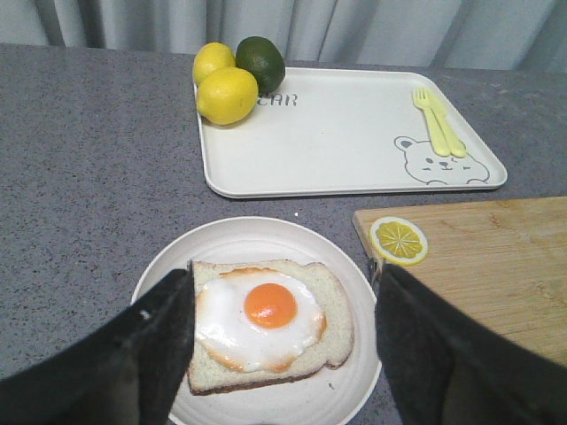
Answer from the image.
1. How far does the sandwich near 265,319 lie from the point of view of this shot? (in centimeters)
33.7 cm from the camera.
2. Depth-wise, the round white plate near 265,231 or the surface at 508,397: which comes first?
Closer: the surface at 508,397
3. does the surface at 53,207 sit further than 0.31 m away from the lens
yes
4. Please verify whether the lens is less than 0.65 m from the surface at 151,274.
yes
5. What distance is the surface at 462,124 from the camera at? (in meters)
Approximately 0.620 m.
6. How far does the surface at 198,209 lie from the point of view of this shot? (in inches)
Approximately 17.4 in.
